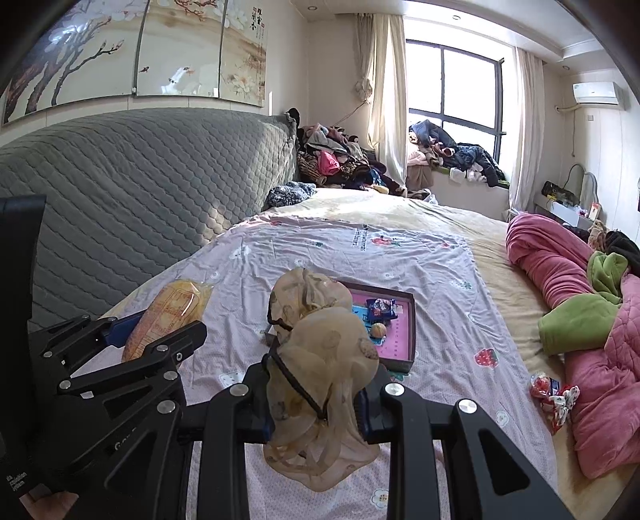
> Could you estimate how far the surface at column 316, row 342 is from the camera?
9.4 cm
> need distance the sheer beige drawstring pouch at column 320, row 360 to the surface at column 451, row 454
6.1 cm
> How far are the surface at column 322, row 478 and the surface at column 298, row 120 from each other?
235.1 cm
> What's the distance to the sheer beige drawstring pouch at column 320, row 360 from the camera position?
9.1 cm
